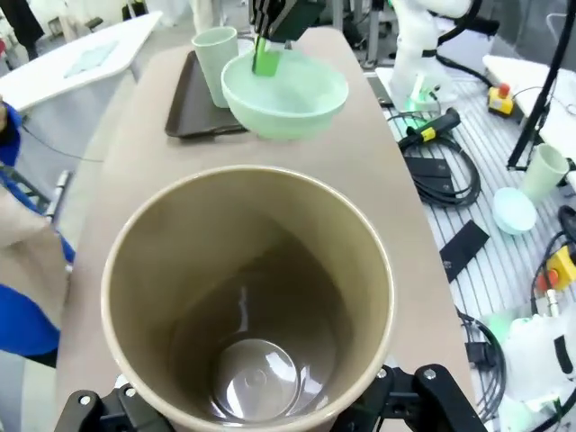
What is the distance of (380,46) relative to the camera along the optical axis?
2.462 m

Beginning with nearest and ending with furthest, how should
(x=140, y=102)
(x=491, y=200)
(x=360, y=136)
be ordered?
(x=360, y=136) < (x=491, y=200) < (x=140, y=102)

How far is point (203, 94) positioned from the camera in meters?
0.710

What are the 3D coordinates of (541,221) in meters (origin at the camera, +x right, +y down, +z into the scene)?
(0.625, -0.004, 0.607)

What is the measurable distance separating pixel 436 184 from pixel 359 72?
32.2 centimetres

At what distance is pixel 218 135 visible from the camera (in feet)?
2.050

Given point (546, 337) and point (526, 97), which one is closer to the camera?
point (546, 337)

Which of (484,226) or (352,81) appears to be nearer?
(484,226)

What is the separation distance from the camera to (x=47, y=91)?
36.85 inches

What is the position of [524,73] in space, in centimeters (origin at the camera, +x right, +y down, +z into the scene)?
(88.0, -54.3, 85.2)

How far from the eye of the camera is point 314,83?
0.302 m

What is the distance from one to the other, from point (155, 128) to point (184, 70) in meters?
0.204

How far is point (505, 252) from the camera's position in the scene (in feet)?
1.899

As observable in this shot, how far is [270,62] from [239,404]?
11.51 inches

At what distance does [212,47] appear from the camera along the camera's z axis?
52.7 cm

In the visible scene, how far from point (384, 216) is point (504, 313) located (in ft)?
1.053

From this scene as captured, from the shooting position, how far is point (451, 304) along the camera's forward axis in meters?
0.400

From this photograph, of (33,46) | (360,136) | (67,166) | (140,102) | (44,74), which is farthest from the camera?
(33,46)

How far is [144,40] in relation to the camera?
41.39 inches

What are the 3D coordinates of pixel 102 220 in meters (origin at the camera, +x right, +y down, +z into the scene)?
(-0.326, -0.006, 0.534)

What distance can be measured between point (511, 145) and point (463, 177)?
246 millimetres

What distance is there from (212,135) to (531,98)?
38.30 inches

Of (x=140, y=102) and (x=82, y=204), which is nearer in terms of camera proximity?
(x=140, y=102)
